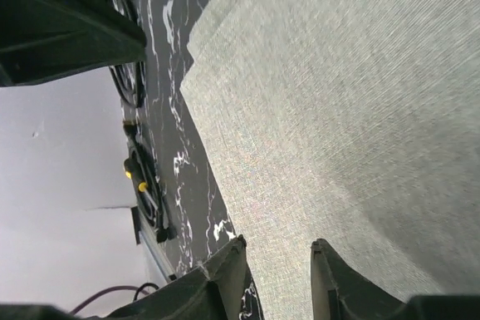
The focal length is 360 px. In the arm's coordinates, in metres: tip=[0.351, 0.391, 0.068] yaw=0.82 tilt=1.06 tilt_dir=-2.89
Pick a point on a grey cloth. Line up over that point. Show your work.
Grey cloth: pixel (422, 126)
Going straight down, the gripper lands at: (359, 218)
Offset right in the image ≈ 0.030 m
Offset up in the image ≈ 0.048 m
Image right, in the arm's axes = (cos(yaw), sin(yaw)) = (cos(0.82), sin(0.82)) = (0.682, 0.731)
Image up, in the arm's axes = (-sin(yaw), cos(yaw)) = (-0.731, 0.682)
Move = offset right × image right + offset up × image up = 0.030 × (0.682, 0.731) + 0.048 × (-0.731, 0.682) = (-0.015, 0.055) m
Target = tip + move = (0.351, 0.391) + (-0.015, 0.055) = (0.336, 0.446) m
Length of the move = √((-0.015)² + 0.055²) = 0.057 m
Lined up already (within 0.02 m)? 0.057 ≥ 0.02, so no
